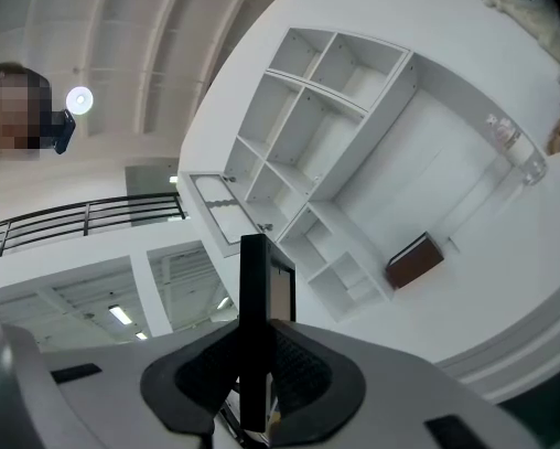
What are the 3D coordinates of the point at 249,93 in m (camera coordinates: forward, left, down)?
(1.200, 0.220, -1.104)

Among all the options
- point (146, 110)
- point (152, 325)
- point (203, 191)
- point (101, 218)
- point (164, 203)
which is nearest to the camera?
point (203, 191)

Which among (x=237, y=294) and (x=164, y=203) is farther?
(x=164, y=203)

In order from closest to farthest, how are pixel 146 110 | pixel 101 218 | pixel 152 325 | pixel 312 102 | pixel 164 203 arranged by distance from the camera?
1. pixel 312 102
2. pixel 152 325
3. pixel 101 218
4. pixel 164 203
5. pixel 146 110

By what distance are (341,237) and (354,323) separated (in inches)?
14.44

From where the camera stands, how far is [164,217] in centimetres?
240.9

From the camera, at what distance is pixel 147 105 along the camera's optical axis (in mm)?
2912

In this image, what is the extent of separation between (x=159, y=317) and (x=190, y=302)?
328.3 centimetres

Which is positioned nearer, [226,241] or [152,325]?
[226,241]

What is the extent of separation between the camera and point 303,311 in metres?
1.121

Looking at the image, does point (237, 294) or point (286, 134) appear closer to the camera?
point (286, 134)

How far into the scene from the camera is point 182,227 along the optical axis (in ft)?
7.325

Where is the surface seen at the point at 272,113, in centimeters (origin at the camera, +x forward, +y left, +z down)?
(99.6, 3.0, -72.9)

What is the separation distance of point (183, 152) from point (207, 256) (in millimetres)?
1941

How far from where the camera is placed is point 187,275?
9.780 feet

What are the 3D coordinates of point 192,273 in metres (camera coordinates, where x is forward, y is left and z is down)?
(3.043, 1.798, 0.994)

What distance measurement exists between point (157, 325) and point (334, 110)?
7.571 ft

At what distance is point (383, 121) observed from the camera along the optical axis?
23.02 inches

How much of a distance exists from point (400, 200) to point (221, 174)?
1.058 meters

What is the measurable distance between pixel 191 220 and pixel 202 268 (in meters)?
1.291

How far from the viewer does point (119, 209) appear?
2.029 meters

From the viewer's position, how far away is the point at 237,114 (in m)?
1.345

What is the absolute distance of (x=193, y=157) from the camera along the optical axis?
81.81 inches
